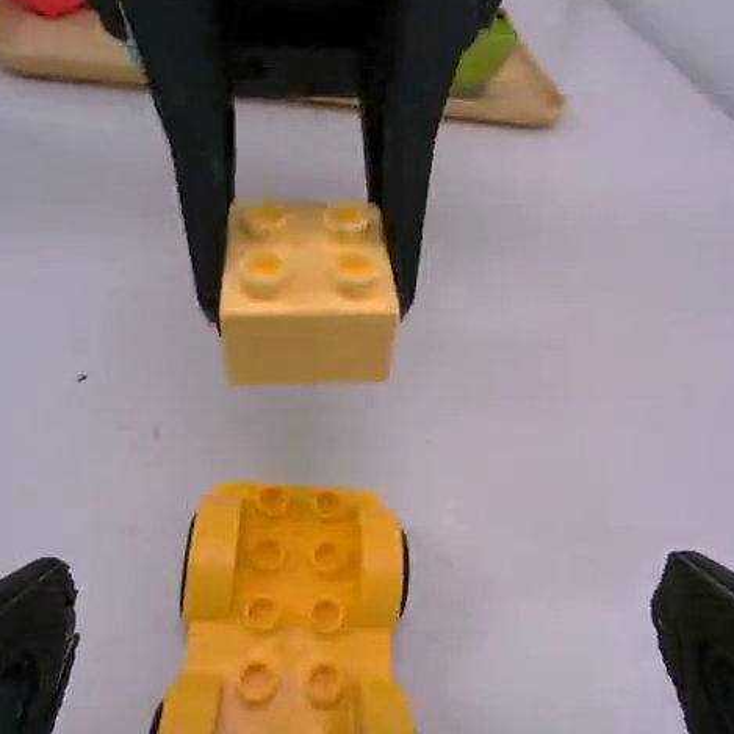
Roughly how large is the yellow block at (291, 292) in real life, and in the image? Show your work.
Physical size ≈ 3.1 cm
Endpoints: (223, 292), (395, 292)
Size in the image = 395 - 223 = 172 px
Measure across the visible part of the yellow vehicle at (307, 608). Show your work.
Physical size ≈ 5.6 cm
Endpoints: (182, 608), (404, 608)
Size in the image = 404 - 182 = 222 px
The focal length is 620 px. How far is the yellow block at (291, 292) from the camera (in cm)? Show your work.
Depth = focal length × physical size / size in the image = 620 × 3.1 / 172 = 11.2 cm
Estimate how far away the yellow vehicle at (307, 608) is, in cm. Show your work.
Depth = focal length × physical size / size in the image = 620 × 5.6 / 222 = 15.6 cm
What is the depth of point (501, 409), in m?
0.246
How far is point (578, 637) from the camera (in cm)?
18.8
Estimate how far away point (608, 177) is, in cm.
39.7
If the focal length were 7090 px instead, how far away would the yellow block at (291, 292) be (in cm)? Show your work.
Depth = focal length × physical size / size in the image = 7090 × 3.1 / 172 = 127.8 cm
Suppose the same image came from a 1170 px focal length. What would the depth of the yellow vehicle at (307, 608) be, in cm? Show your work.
Depth = focal length × physical size / size in the image = 1170 × 5.6 / 222 = 29.5 cm
